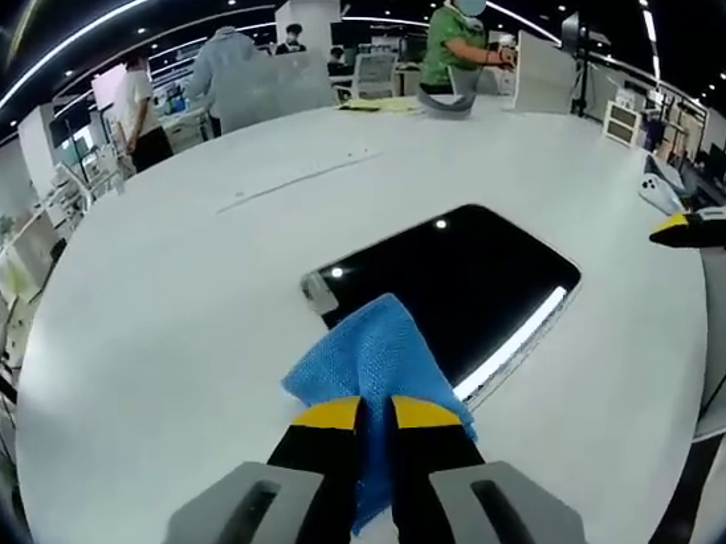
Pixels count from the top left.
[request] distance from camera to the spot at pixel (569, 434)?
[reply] 12.3 centimetres
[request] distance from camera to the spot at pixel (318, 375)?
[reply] 12.1 centimetres
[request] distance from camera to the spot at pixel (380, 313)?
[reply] 14.7 centimetres
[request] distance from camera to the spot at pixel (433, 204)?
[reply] 32.6 centimetres
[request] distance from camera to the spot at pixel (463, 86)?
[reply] 123.0 centimetres
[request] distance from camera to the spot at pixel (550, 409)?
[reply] 14.0 centimetres
